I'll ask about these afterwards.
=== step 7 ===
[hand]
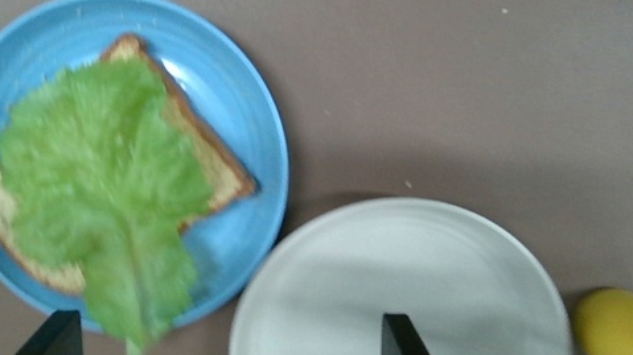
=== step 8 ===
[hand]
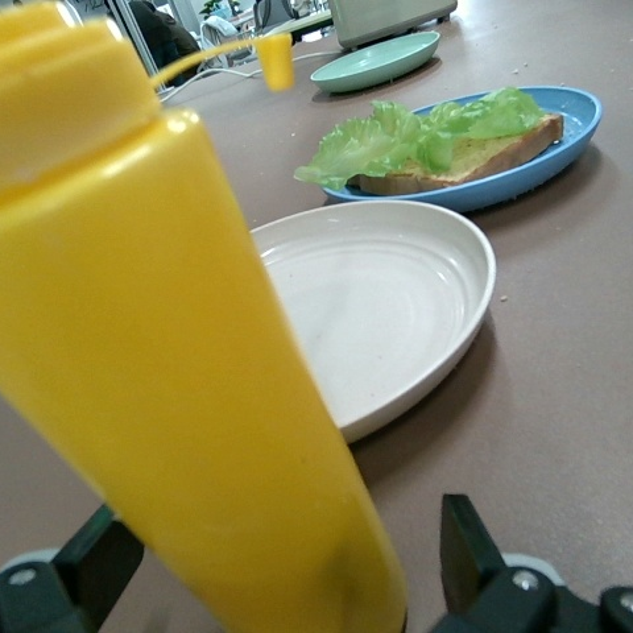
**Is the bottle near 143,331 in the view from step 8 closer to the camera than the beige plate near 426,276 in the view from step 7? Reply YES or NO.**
YES

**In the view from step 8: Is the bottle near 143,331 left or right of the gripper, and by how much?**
14 millimeters to the left

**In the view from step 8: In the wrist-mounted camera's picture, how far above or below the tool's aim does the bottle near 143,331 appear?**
69 millimeters up

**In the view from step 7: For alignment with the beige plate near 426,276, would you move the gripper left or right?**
right

